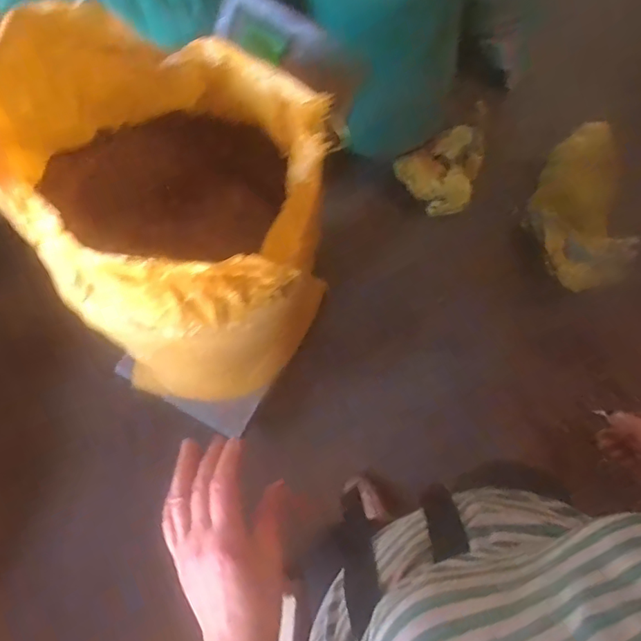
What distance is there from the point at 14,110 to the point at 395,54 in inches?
38.52

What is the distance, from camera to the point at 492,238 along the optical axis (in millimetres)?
1495

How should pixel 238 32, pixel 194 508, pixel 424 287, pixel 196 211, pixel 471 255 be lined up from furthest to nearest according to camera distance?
pixel 424 287, pixel 471 255, pixel 196 211, pixel 238 32, pixel 194 508

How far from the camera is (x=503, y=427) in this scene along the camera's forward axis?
1405mm

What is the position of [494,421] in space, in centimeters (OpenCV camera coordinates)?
(52.2, 30.2, 141.4)

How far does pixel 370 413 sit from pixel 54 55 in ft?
4.209

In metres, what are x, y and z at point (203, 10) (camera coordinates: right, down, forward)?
(-0.237, -0.631, 0.962)

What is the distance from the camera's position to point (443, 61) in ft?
4.107

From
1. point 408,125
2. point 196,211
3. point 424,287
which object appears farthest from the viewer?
point 424,287

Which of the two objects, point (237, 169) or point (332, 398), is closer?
point (237, 169)

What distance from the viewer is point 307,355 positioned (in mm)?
1620

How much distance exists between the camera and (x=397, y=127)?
1.410 meters

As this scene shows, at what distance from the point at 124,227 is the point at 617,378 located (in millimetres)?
1115

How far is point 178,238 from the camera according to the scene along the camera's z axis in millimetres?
848

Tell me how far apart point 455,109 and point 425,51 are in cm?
63.7

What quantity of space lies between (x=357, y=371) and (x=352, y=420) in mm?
165

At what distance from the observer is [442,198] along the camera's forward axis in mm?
1483

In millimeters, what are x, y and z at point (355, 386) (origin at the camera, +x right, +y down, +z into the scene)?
(120, 222, 1598)

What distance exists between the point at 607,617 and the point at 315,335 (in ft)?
4.573

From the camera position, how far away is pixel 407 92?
4.356 ft

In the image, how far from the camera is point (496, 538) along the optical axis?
1.369ft

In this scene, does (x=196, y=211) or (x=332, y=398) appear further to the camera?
(x=332, y=398)

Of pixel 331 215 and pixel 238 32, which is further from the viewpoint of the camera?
pixel 331 215
